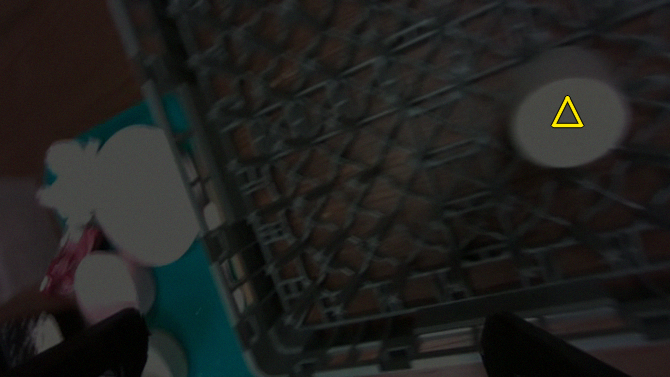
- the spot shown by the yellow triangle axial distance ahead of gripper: 0.140 m
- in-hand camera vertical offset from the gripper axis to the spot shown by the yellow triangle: up: 0.031 m
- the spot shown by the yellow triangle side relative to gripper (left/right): right
